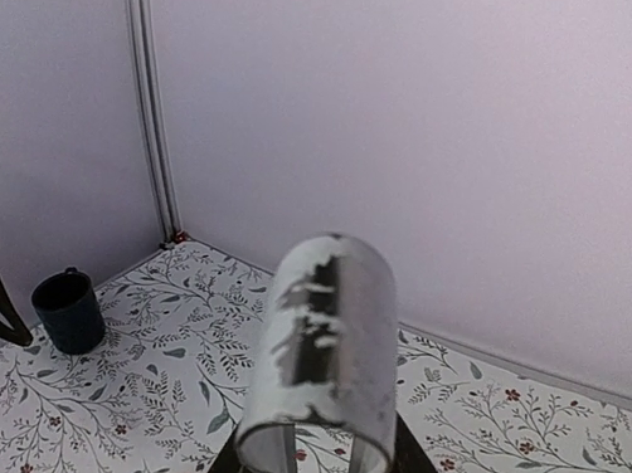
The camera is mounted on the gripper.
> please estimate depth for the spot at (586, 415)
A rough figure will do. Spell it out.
forty centimetres
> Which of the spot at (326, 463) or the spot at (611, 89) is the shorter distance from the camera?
the spot at (611, 89)
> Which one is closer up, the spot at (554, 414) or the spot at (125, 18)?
the spot at (554, 414)
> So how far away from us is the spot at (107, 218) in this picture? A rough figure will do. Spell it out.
seventy centimetres
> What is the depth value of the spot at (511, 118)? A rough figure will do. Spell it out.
thirty-nine centimetres
